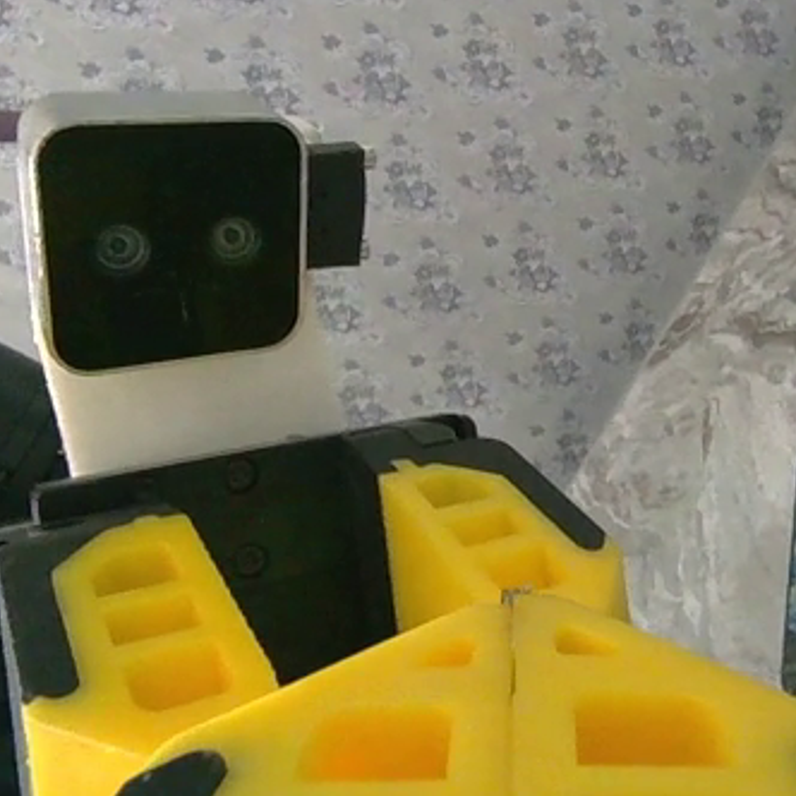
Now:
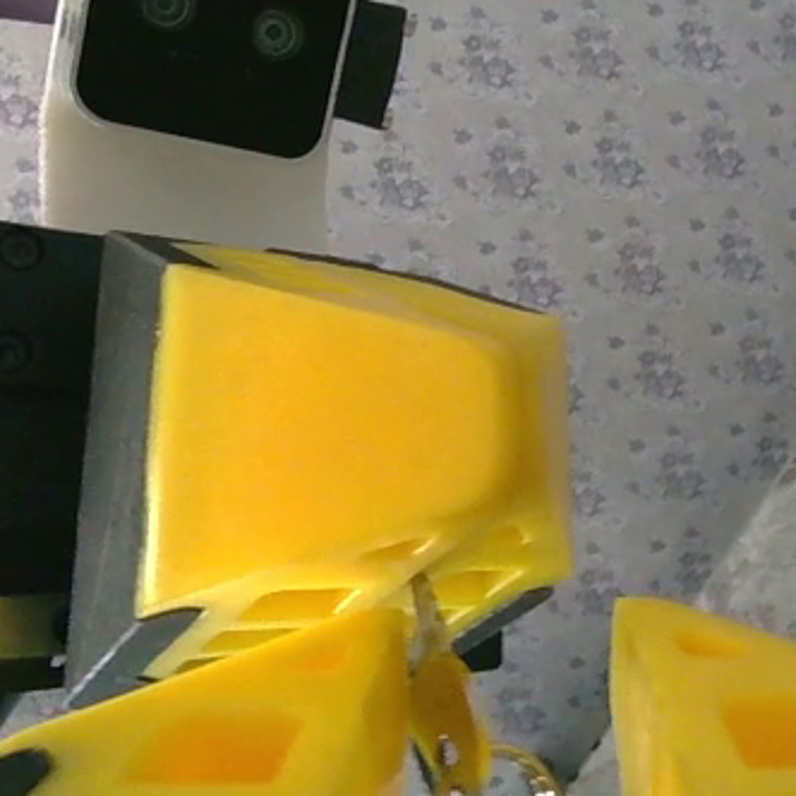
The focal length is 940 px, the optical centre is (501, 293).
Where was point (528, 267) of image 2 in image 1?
[403, 171]
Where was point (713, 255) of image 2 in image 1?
[579, 153]
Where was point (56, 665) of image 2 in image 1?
moved
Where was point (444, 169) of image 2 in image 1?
[314, 75]
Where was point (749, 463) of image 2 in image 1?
[619, 348]
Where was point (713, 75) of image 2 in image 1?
out of view
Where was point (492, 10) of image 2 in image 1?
out of view
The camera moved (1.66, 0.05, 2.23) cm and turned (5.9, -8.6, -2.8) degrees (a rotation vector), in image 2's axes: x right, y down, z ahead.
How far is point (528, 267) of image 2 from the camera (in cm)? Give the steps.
Match in image 1: (403, 171)
Lens distortion: small
Without the rotation = (403, 171) rotated by (-5.9, 8.6, 2.8) degrees = (548, 268)
Disparity in x = 548 - 528 = 20 px
Pixels from centre = 548 - 501 = 47 px
Depth = (focal length * move right - pixels from centre * move ahead) / disparity = (940 * 1.66 - 47 * 2.23) / 20 = (1560.4 - 104.81) / 20 = 1455.59 / 20 = 72.8 cm
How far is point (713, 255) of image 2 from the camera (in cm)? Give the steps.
Match in image 1: (579, 153)
Lens distortion: small
Without the rotation = (579, 153) rotated by (-5.9, 8.6, 2.8) degrees = (727, 256)
Disparity in x = 727 - 713 = 14 px
Pixels from centre = 727 - 501 = 226 px
Depth = (focal length * move right - pixels from centre * move ahead) / disparity = (940 * 1.66 - 226 * 2.23) / 14 = (1560.4 - 503.98) / 14 = 1056.42 / 14 = 75.5 cm
